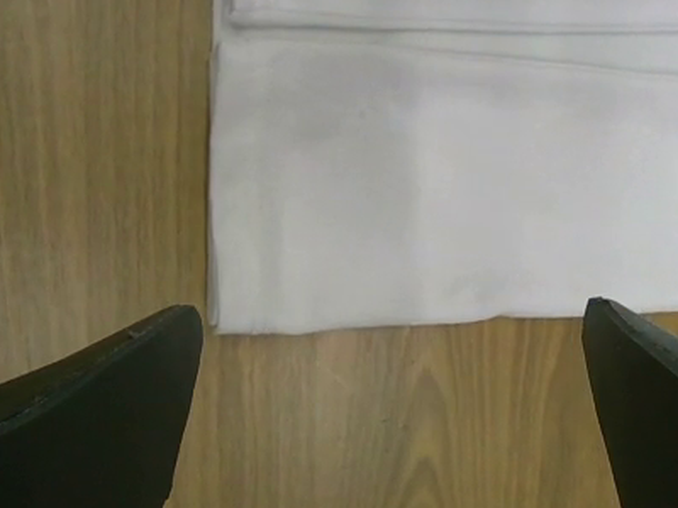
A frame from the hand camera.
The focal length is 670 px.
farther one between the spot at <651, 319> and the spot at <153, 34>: the spot at <651, 319>
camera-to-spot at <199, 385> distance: 246 millimeters
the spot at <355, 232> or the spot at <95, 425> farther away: the spot at <355, 232>
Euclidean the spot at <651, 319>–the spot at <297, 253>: 153 millimeters
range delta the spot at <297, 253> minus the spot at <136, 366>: 124 millimeters
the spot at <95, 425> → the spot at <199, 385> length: 142 millimeters
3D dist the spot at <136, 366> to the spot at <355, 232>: 135 millimeters
